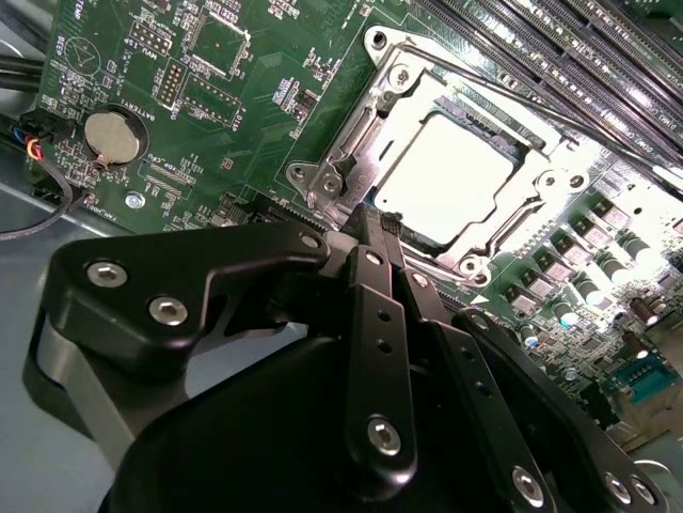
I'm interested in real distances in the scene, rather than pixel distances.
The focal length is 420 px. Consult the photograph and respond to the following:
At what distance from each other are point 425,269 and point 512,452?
0.394ft

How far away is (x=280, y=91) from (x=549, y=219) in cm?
11.9

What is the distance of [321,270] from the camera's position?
110mm

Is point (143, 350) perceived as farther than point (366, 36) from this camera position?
No

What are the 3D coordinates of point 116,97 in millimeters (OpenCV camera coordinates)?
(-82, -57, 153)

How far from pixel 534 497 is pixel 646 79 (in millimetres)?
146

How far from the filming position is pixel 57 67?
148 millimetres

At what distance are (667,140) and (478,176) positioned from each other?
0.233 feet

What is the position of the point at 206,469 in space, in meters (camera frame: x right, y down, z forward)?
(-0.018, 0.029, 0.056)

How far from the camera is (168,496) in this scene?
5.1 cm

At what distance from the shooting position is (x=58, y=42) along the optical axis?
0.144 metres

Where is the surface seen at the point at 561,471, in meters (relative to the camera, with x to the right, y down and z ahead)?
(0.045, 0.044, 0.085)

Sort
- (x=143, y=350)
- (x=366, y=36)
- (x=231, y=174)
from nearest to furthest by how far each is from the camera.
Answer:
(x=143, y=350)
(x=366, y=36)
(x=231, y=174)

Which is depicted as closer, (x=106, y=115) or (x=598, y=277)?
(x=106, y=115)

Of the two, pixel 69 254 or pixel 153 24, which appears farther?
pixel 153 24

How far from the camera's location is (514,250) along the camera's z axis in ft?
0.600

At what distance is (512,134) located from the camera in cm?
15.1

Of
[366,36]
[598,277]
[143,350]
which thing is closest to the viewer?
[143,350]

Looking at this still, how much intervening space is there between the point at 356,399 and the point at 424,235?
0.371 feet

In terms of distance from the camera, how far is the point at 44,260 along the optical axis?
0.153m

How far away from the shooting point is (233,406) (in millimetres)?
67

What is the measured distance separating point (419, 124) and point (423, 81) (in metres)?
0.014

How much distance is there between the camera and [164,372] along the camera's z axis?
6.9cm
